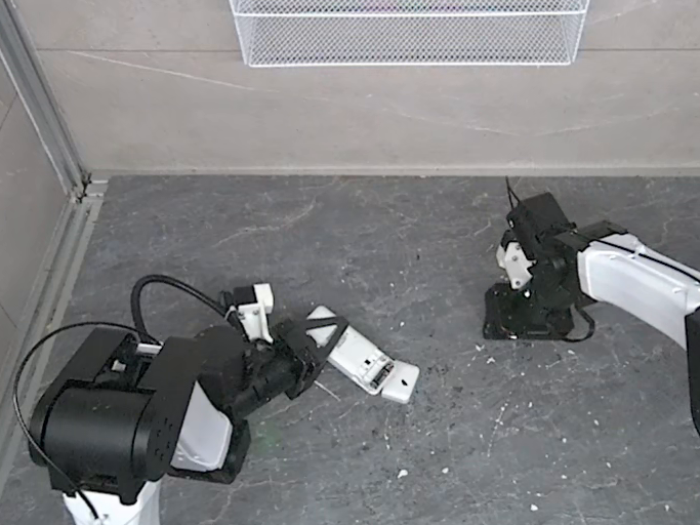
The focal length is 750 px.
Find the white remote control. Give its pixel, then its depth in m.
(358, 355), 0.941 m
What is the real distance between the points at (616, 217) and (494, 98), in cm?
26.9
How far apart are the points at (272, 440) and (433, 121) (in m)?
0.544
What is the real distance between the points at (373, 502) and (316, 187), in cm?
52.8
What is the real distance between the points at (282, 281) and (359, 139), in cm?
27.3
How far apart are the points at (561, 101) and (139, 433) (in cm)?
83.8
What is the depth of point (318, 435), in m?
0.945
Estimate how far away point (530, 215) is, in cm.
86.7
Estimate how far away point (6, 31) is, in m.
1.017
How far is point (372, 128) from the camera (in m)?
1.202
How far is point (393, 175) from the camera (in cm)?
123.2
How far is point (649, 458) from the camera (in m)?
0.925
